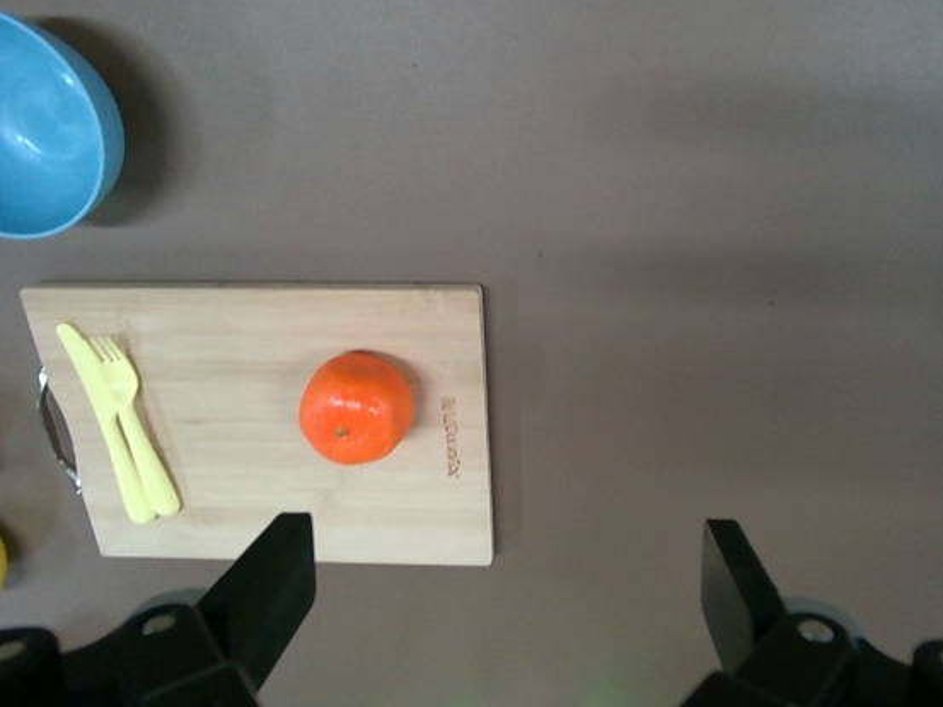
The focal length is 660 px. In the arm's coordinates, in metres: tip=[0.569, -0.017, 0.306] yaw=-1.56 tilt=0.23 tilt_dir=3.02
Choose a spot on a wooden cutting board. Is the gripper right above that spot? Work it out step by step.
Wooden cutting board: pixel (225, 356)
Going straight down, the gripper lands at: (548, 254)
Offset right in the picture ~ -0.238 m
Offset up in the picture ~ -0.069 m
Picture right, in the arm's axes = (cos(yaw), sin(yaw)) = (cos(-1.56), sin(-1.56)) = (0.011, -1.000)
Picture up, in the arm's axes = (-sin(yaw), cos(yaw)) = (1.000, 0.011)
Move = offset right * picture right + offset up * picture up = -0.238 * (0.011, -1.000) + (-0.069) * (1.000, 0.011) = (-0.072, 0.237) m
Target = tip + move = (0.569, -0.017) + (-0.072, 0.237) = (0.497, 0.220) m
Distance to move = sqrt((-0.072)**2 + 0.237**2) = 0.248 m
Lined up (within 0.02 m)? 0.248 >= 0.02, so no
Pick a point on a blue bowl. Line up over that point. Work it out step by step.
Blue bowl: pixel (62, 137)
Going straight down, the gripper lands at: (548, 254)
Offset right in the picture ~ -0.315 m
Offset up in the picture ~ 0.088 m
Picture right, in the arm's axes = (cos(yaw), sin(yaw)) = (cos(-1.56), sin(-1.56)) = (0.011, -1.000)
Picture up, in the arm's axes = (-sin(yaw), cos(yaw)) = (1.000, 0.011)
Move = offset right * picture right + offset up * picture up = -0.315 * (0.011, -1.000) + 0.088 * (1.000, 0.011) = (0.085, 0.316) m
Target = tip + move = (0.569, -0.017) + (0.085, 0.316) = (0.654, 0.299) m
Distance to move = sqrt(0.085**2 + 0.316**2) = 0.327 m
Lined up before moving (within 0.02 m)? 0.327 >= 0.02, so no
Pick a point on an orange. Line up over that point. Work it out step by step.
Orange: pixel (358, 399)
Going straight down, the gripper lands at: (548, 254)
Offset right in the picture ~ -0.124 m
Offset up in the picture ~ -0.080 m
Picture right, in the arm's axes = (cos(yaw), sin(yaw)) = (cos(-1.56), sin(-1.56)) = (0.011, -1.000)
Picture up, in the arm's axes = (-sin(yaw), cos(yaw)) = (1.000, 0.011)
Move = offset right * picture right + offset up * picture up = -0.124 * (0.011, -1.000) + (-0.080) * (1.000, 0.011) = (-0.081, 0.123) m
Target = tip + move = (0.569, -0.017) + (-0.081, 0.123) = (0.488, 0.106) m
Distance to move = sqrt((-0.081)**2 + 0.123**2) = 0.147 m
Lined up before moving (within 0.02 m)? 0.147 >= 0.02, so no
